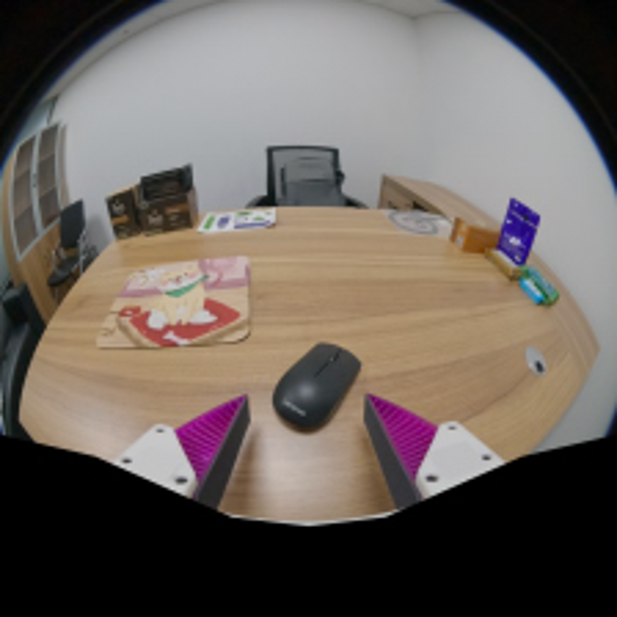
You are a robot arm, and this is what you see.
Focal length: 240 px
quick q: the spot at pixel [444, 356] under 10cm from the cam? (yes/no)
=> No
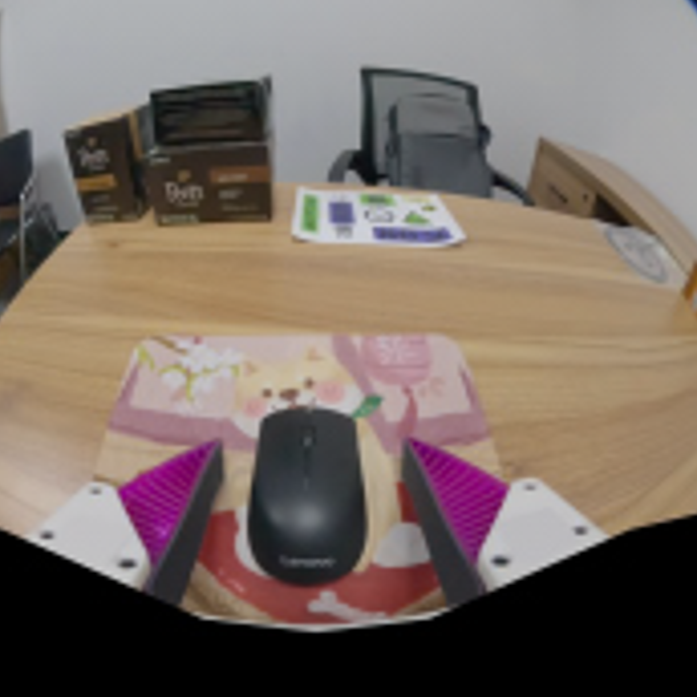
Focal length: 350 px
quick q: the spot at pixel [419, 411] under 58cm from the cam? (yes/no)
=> Yes
